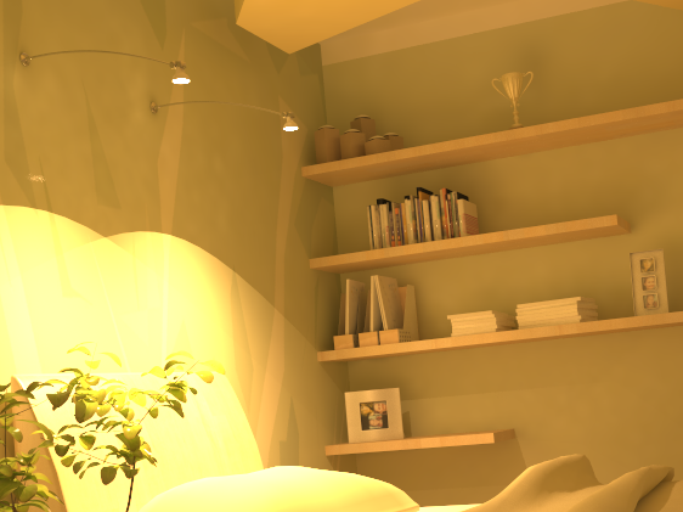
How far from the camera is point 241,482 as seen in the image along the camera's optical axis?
294 cm

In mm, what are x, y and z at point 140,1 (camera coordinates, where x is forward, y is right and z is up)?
(3774, -671, 850)

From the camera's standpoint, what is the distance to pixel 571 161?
4509 mm

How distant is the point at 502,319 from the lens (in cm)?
438

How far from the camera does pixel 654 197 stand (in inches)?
171

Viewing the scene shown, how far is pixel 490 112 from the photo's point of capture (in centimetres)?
469

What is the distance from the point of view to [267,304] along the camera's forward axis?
4271 mm

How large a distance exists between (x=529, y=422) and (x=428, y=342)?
0.57 meters

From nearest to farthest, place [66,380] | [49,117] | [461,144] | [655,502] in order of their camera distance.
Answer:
[655,502]
[66,380]
[49,117]
[461,144]

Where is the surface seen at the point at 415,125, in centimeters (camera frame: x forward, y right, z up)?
(483, 33, 58)

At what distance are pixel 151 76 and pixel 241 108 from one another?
59cm

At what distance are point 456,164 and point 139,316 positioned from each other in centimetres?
176

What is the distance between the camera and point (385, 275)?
15.8 feet

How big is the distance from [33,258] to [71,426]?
692 millimetres

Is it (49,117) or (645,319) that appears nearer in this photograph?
(49,117)

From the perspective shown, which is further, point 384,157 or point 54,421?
point 384,157

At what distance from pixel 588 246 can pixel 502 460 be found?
0.98 metres

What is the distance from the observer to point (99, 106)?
11.4 feet

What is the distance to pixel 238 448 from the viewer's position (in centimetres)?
360

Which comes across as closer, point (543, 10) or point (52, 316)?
point (52, 316)

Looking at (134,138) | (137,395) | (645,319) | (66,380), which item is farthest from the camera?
(645,319)

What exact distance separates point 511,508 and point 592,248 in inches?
80.0

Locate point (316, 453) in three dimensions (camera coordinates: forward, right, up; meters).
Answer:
(4.47, -0.10, -0.82)
